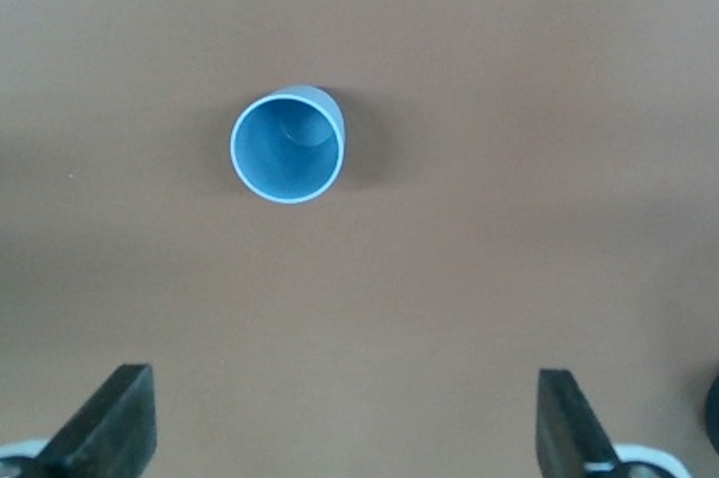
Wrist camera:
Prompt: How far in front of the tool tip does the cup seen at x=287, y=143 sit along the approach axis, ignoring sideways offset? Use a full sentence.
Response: In the pointing direction, the distance still to close between the jaws and the cup seen at x=287, y=143 is 384 mm.

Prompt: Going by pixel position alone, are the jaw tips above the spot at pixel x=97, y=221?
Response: No.

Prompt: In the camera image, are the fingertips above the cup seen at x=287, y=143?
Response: No.

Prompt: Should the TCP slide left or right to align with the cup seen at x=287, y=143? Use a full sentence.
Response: In the photo, the cup seen at x=287, y=143 is found to the left of the gripper.

